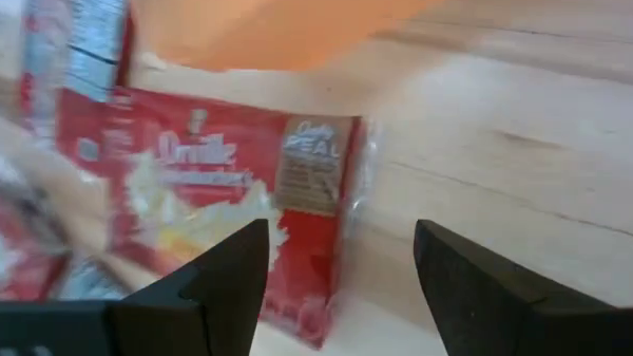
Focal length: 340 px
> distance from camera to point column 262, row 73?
17cm
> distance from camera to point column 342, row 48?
15cm
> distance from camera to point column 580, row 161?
12cm
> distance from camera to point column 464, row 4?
13cm
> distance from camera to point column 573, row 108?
12cm
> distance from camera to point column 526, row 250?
13cm
